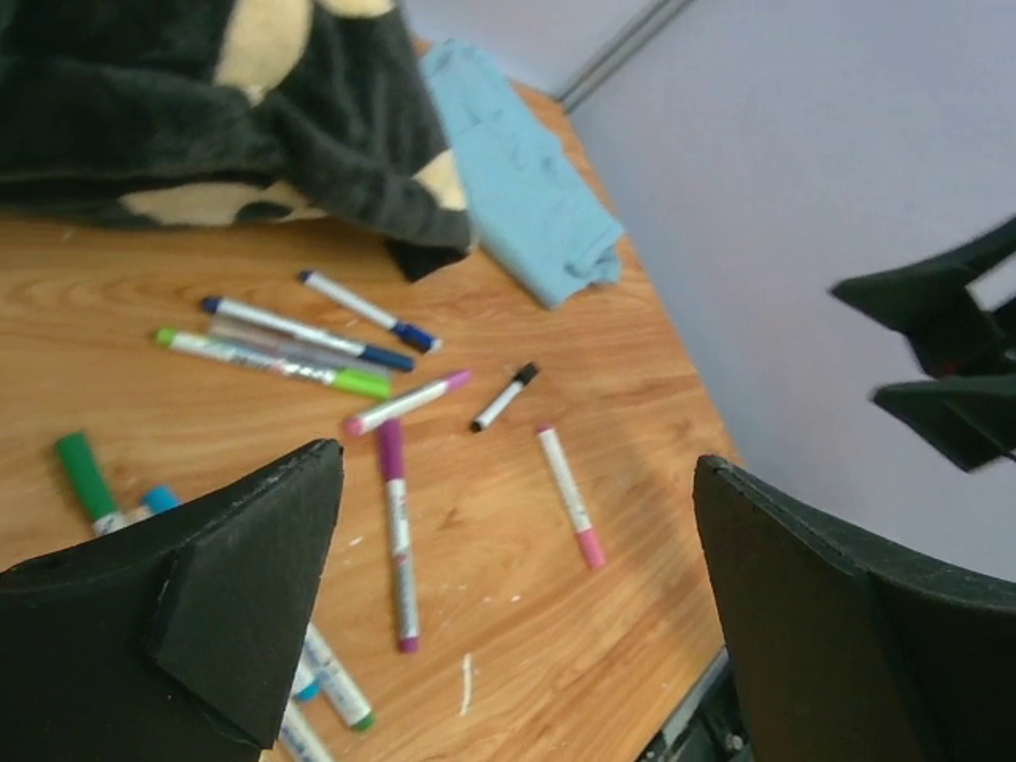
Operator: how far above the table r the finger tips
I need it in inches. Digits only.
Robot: 8.4
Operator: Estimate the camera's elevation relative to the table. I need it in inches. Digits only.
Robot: 12.1
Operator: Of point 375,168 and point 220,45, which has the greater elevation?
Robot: point 220,45
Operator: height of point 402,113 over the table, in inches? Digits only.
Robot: 4.8
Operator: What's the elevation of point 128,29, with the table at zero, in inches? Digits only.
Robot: 5.3
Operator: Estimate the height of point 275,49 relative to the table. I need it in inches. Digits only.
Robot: 5.4
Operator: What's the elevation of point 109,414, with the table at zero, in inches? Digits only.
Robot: 0.0
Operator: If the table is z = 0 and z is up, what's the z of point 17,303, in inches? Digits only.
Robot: 0.0
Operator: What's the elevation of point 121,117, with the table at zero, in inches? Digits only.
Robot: 4.5
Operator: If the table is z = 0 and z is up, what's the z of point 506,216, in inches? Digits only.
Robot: 1.1
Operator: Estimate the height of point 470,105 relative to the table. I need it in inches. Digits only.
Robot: 1.2
